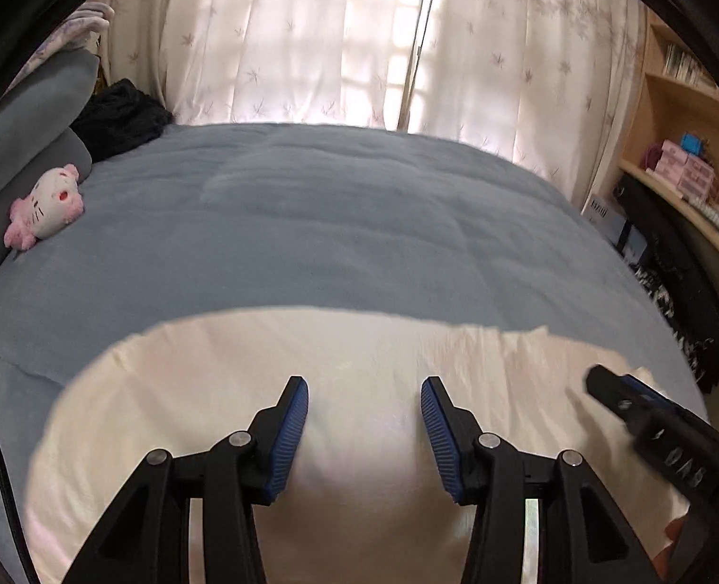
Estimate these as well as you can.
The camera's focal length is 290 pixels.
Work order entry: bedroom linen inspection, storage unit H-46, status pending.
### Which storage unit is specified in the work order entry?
The storage unit specified is H-46.

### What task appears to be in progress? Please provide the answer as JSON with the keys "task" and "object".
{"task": "handling a piece of cloth on a bed", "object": "pale cream cloth"}

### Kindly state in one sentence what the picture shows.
The picture shows a pale cloth spread on a blue-grey bed in front of a pair of gripper fingers, with a curtained window behind.

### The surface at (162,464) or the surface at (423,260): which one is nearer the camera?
the surface at (162,464)

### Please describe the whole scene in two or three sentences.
A black two-fingered gripper is positioned above a pale, cream-coloured cloth lying on a bed with a blue-grey cover. A pink and white plush toy and a heap of black fabric lie on the left side of the bed. Patterned light curtains hang in the background, and wooden shelves holding various items stand to the right.

